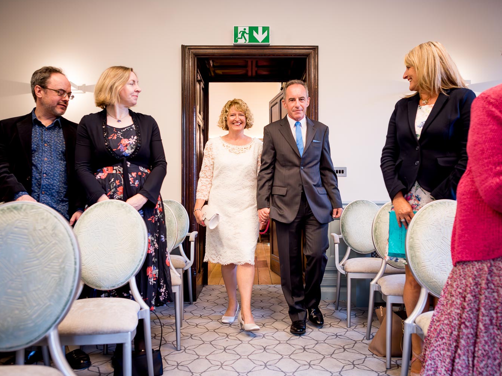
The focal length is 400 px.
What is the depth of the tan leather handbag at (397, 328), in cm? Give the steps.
Edge pixels: (385, 307), (385, 357)
Real size ≈ 29.2 cm
Apparent size = 357 - 307 = 50 px
Distance from the camera = focal length × real size / apparent size = 400 × 29.2 / 50 = 233.6 cm
